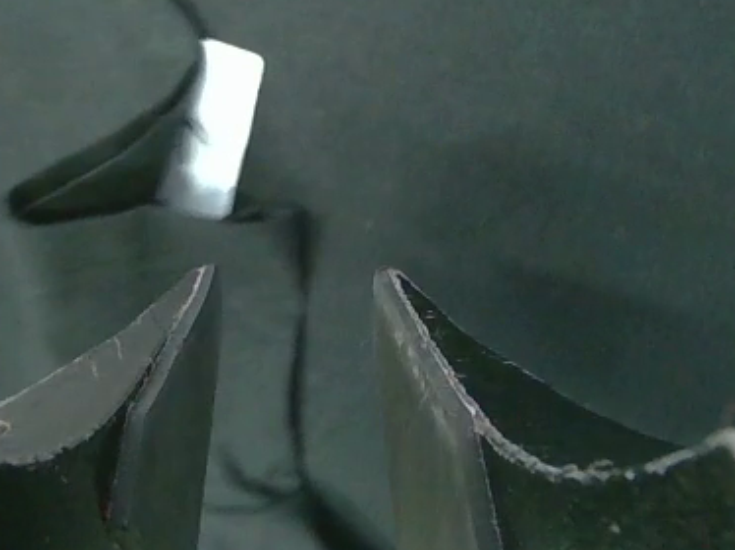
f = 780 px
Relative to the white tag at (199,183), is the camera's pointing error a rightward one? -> Yes
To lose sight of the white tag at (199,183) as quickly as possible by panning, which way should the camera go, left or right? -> Right
